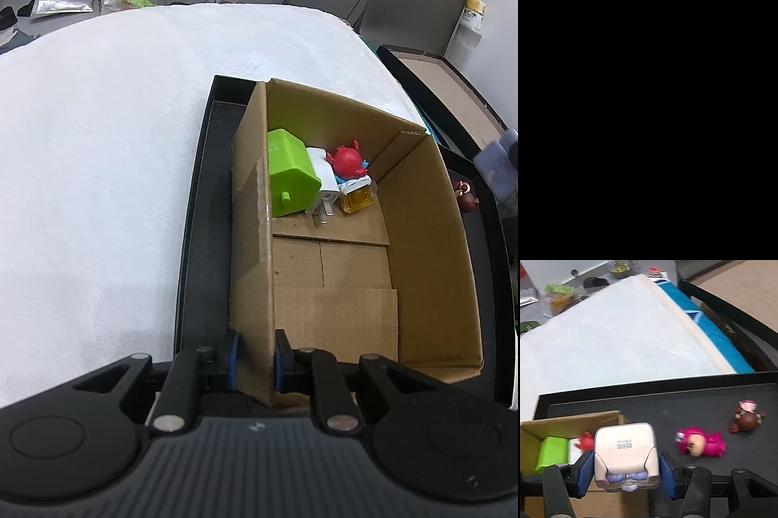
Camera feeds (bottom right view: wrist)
- camera depth of the tray at (667, 407): 0.352 metres
